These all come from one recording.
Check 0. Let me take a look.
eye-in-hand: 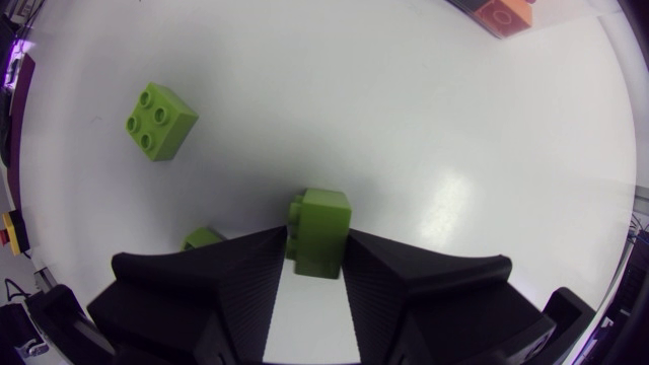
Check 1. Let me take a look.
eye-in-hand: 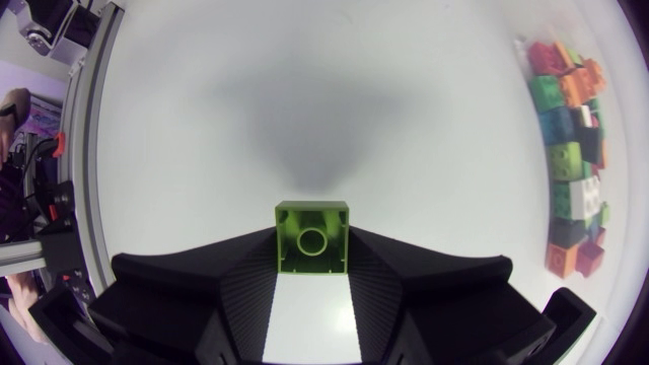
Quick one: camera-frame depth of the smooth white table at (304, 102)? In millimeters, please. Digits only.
161
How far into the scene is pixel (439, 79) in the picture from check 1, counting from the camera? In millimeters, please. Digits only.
150
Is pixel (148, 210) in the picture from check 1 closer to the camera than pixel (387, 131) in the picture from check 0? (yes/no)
no
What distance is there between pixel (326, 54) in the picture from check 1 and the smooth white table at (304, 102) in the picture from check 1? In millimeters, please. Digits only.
43
